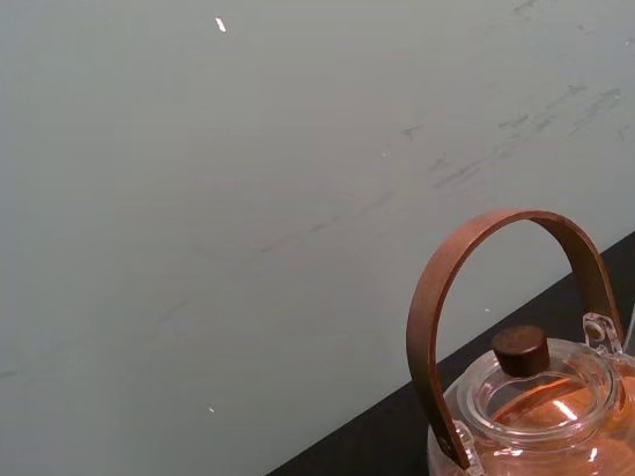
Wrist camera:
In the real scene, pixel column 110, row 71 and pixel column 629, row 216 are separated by 54cm, point to point.
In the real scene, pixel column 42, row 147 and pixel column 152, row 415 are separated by 24cm, point to point.
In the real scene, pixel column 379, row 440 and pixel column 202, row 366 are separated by 17cm, point to point.
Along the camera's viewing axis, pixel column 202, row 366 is 42cm out.
